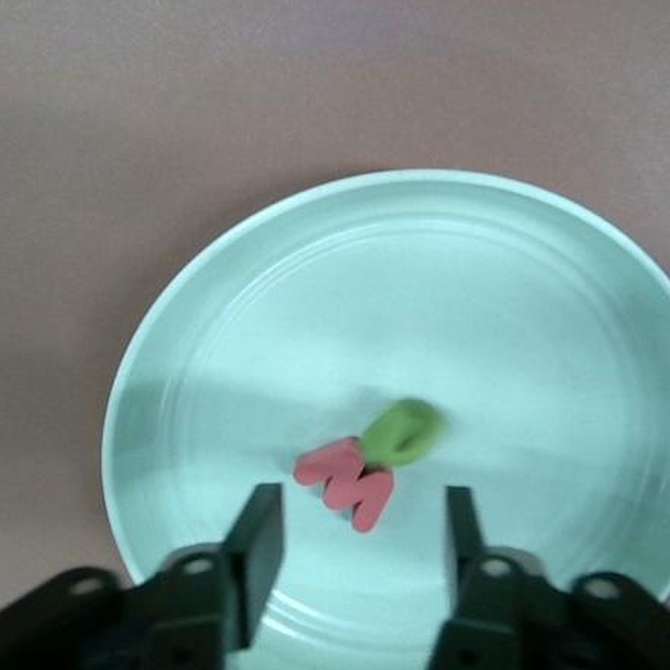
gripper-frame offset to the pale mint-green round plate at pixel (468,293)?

right 3.2cm; up 5.9cm; forward 3.9cm

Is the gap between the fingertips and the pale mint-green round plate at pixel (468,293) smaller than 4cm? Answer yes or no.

no

